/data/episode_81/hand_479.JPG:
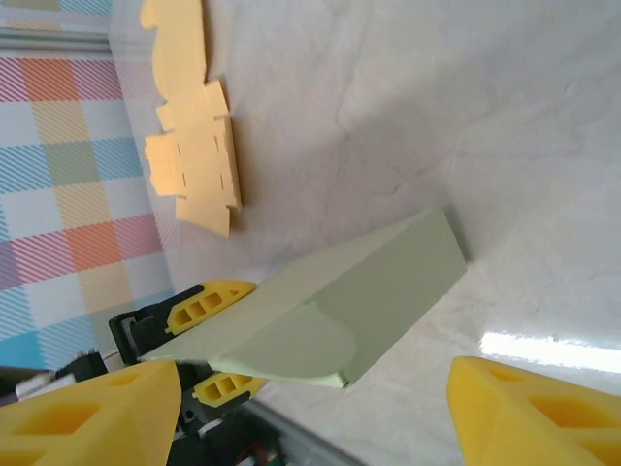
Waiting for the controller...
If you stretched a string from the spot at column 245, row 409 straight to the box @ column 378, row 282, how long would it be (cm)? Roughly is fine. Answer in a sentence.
A straight line from the spot at column 245, row 409 to the box @ column 378, row 282 would be 49 cm long.
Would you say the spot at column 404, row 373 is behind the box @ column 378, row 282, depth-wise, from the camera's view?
Yes.
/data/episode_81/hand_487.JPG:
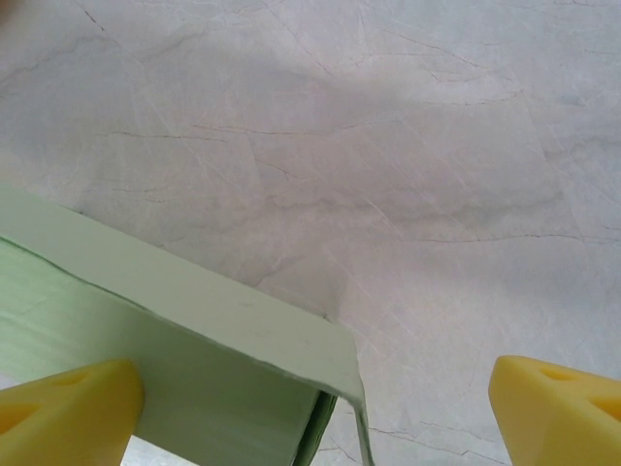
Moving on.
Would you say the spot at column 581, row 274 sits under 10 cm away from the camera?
No.
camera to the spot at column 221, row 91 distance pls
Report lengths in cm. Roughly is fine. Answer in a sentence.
The z-distance from the camera to the spot at column 221, row 91 is 21 cm.
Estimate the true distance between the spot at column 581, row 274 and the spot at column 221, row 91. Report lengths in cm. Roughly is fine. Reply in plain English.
Straight-line distance, the spot at column 581, row 274 to the spot at column 221, row 91: 21 cm.
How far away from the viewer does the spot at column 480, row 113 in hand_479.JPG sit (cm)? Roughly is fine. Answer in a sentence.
Along the camera's viewing axis, the spot at column 480, row 113 in hand_479.JPG is 19 cm out.
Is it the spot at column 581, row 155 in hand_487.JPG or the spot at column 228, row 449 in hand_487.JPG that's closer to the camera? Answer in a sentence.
Out of the spot at column 581, row 155 in hand_487.JPG and the spot at column 228, row 449 in hand_487.JPG, closest to the camera is the spot at column 228, row 449 in hand_487.JPG.
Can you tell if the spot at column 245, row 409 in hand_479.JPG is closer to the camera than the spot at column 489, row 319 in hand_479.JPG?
No.
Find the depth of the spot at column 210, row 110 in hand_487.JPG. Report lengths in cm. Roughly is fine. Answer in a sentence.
Seen from the camera, the spot at column 210, row 110 in hand_487.JPG lies at a depth of 21 cm.
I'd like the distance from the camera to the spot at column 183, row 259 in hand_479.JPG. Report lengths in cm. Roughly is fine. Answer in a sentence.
The estimated depth of the spot at column 183, row 259 in hand_479.JPG from the camera is 68 cm.
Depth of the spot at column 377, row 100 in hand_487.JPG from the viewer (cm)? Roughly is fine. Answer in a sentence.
The camera sees the spot at column 377, row 100 in hand_487.JPG at a depth of 21 cm.
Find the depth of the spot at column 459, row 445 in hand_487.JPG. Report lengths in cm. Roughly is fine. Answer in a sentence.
Looking through the camera, the spot at column 459, row 445 in hand_487.JPG is about 18 cm away.
